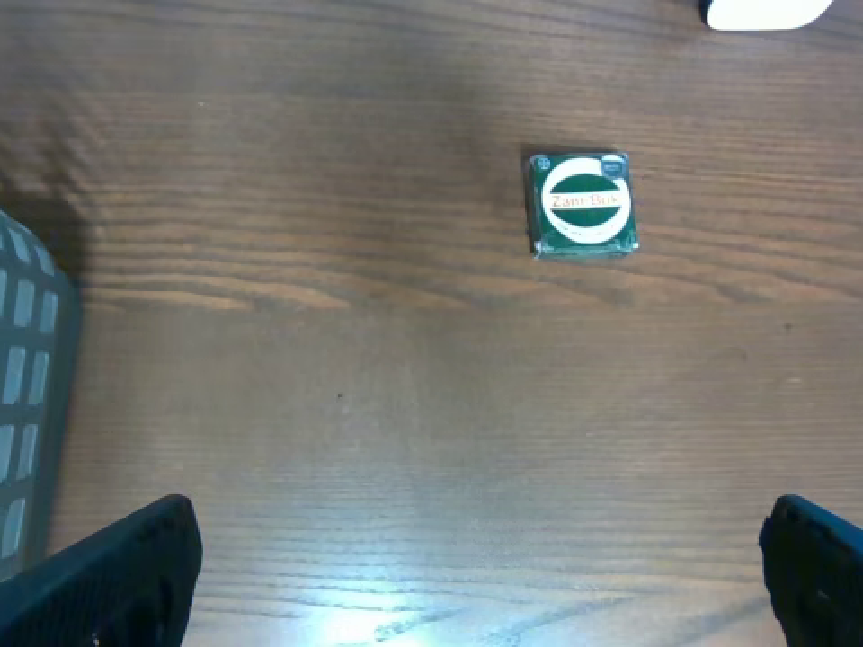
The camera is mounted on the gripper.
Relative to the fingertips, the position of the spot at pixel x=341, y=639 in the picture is lower.
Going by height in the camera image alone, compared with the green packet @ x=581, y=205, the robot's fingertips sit lower.
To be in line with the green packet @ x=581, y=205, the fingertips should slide 6.6 centimeters right.
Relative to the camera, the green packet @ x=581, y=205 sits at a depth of 36.3 centimeters.
